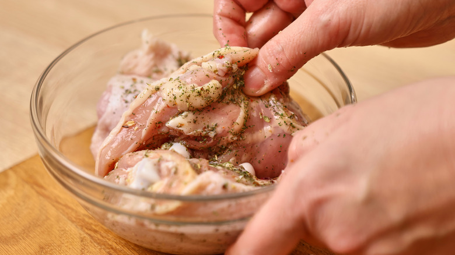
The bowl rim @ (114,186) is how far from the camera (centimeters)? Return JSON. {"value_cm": 36.6}
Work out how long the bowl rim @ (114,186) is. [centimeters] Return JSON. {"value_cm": 20.0}
